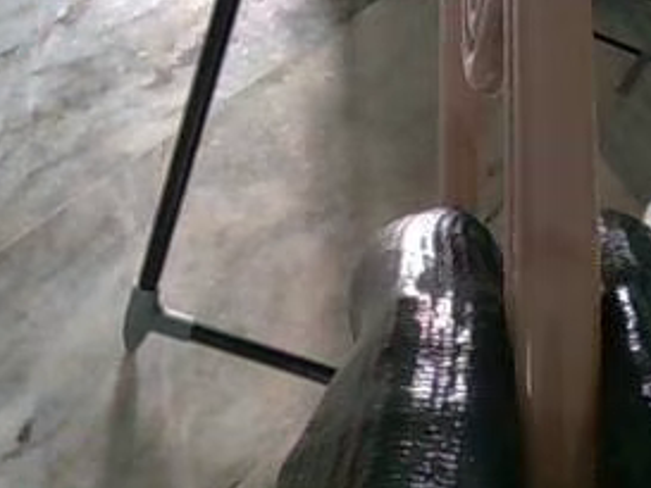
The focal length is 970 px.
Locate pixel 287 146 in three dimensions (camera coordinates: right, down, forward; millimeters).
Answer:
(-38, -105, 1036)

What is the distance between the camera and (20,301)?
0.87 m

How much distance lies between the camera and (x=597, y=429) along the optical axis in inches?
2.50

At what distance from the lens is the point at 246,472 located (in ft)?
2.72

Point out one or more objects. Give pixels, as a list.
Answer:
- pink plastic hanger [511, 20]

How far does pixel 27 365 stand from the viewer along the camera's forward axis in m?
0.84

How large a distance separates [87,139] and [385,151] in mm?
311

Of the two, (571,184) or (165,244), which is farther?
(165,244)

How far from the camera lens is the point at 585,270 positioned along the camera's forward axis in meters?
0.07

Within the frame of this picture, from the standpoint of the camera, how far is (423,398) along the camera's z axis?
0.200 ft

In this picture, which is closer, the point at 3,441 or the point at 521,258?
the point at 521,258

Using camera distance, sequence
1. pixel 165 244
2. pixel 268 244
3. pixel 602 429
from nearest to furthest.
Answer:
pixel 602 429 < pixel 165 244 < pixel 268 244

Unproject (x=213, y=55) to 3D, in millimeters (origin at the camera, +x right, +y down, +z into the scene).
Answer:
(-79, -136, 704)

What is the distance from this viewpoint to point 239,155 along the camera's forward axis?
1014 millimetres

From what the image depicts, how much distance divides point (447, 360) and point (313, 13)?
3.725 feet

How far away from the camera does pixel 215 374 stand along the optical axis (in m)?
0.87

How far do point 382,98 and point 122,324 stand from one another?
1.363 ft
